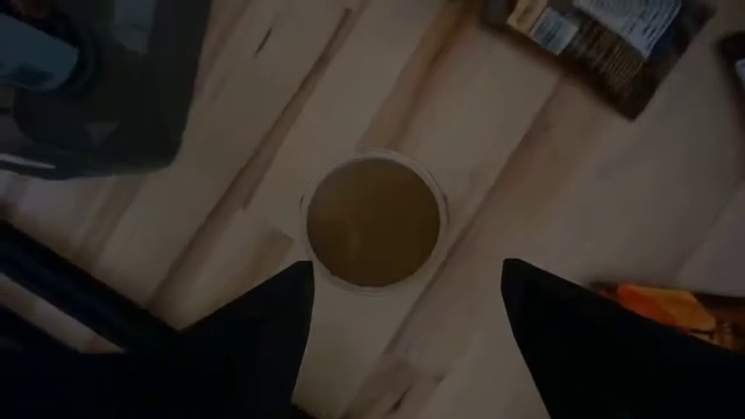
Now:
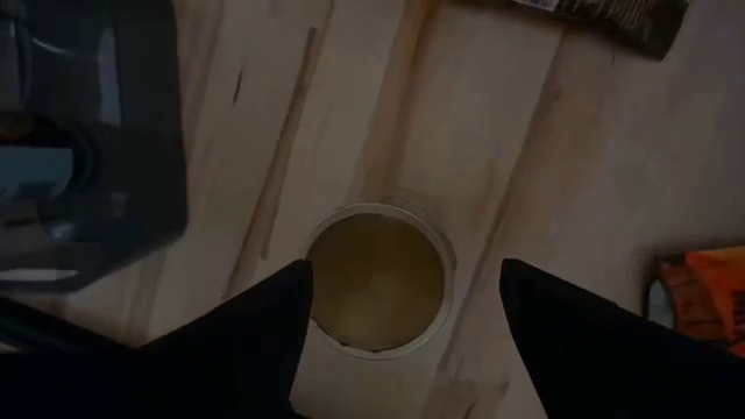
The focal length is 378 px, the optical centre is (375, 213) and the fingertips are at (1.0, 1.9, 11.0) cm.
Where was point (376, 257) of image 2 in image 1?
[380, 202]
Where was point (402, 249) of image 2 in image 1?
[406, 200]
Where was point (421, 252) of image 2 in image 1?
[423, 207]
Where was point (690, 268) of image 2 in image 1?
[619, 297]
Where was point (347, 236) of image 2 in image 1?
[354, 179]
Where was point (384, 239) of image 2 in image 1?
[392, 187]
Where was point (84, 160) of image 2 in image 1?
[85, 67]
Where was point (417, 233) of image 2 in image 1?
[424, 187]
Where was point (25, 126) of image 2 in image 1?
[40, 10]
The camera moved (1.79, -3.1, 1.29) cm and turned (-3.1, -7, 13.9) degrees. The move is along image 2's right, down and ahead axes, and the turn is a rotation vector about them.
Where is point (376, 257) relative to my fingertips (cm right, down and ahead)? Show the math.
Match in image 1: (380, 202)
Lens distortion: small
Corrected for the turn = (380, 202) rotated by (3.1, 7, -13.9) degrees = (421, 175)
Parallax in y = 175 - 257 = -82 px
Pixels from centre = 175 - 213 = -38 px
Depth = (focal length · move down - pixels from centre · move ahead) / parallax = (378 · (-3.1) - (-38) · 1.29) / (-82) = (-1171.8 - (-49.02)) / (-82) = -1122.78 / (-82) = 13.7 cm
Right of the camera = (x - centre x) · depth / focal length = (376 - 375) · 13.7 / 378 = 0.0 cm
Down from the camera = (y - centre y) · depth / focal length = (257 - 213) · 13.7 / 378 = 1.6 cm
Offset = (right, down, depth) - fingertips = (0.0, 1.6, 13.7) - (1.0, 1.9, 11.0) = (-1.0, -0.3, 2.7) cm
Would closing now pinch that exact spot? no
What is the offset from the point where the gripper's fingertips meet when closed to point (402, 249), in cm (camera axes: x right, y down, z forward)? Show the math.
Match in image 1: (406, 200)
Lens distortion: small
Corrected for the turn = (406, 200) rotated by (3.1, 7, -13.9) degrees = (446, 166)
Parallax in y = 166 - 249 = -83 px
Pixels from centre = 166 - 213 = -47 px
Depth = (focal length · move down - pixels from centre · move ahead) / parallax = (378 · (-3.1) - (-47) · 1.29) / (-83) = (-1171.8 - (-60.63)) / (-83) = -1111.17 / (-83) = 13.4 cm
Right of the camera = (x - centre x) · depth / focal length = (402 - 375) · 13.4 / 378 = 1.0 cm
Down from the camera = (y - centre y) · depth / focal length = (249 - 213) · 13.4 / 378 = 1.3 cm
Offset = (right, down, depth) - fingertips = (1.0, 1.3, 13.4) - (1.0, 1.9, 11.0) = (0.0, -0.6, 2.4) cm
Would closing now pinch that exact spot? no
